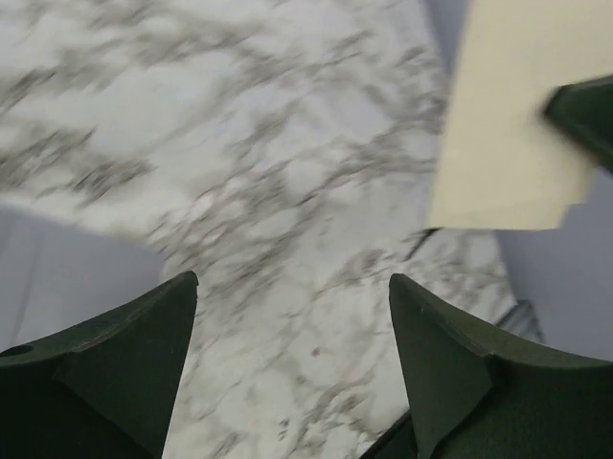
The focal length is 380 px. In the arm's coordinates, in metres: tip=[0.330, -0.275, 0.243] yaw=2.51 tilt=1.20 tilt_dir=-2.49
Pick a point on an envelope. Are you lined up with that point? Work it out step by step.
Envelope: at (64, 274)
Going straight down, the gripper lands at: (147, 303)
Offset right in the picture ~ -0.066 m
Offset up in the picture ~ 0.020 m
Picture right, in the arm's axes = (cos(yaw), sin(yaw)) = (cos(2.51), sin(2.51)) = (-0.807, 0.590)
Picture up, in the arm's axes = (-sin(yaw), cos(yaw)) = (-0.590, -0.807)
Move = offset right * picture right + offset up * picture up = -0.066 * (-0.807, 0.590) + 0.020 * (-0.590, -0.807) = (0.041, -0.055) m
New position = tip + move = (0.330, -0.275) + (0.041, -0.055) = (0.371, -0.330) m
Distance to move = sqrt(0.041**2 + (-0.055)**2) = 0.069 m
Lined up (within 0.02 m)? 0.069 >= 0.02, so no
